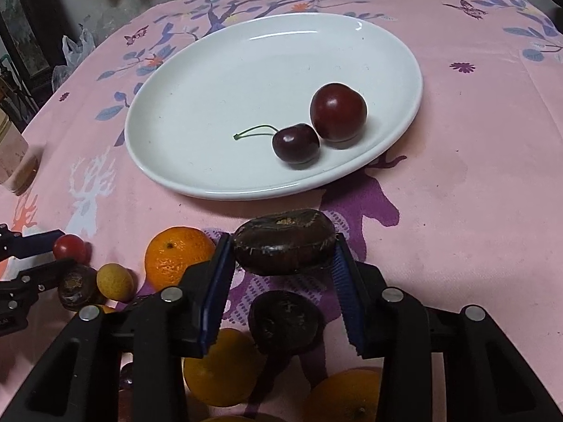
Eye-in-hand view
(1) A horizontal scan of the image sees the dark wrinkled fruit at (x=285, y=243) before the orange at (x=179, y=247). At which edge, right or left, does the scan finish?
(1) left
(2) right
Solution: (1)
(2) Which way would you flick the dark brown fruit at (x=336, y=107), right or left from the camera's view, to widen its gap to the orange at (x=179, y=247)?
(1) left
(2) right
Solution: (2)
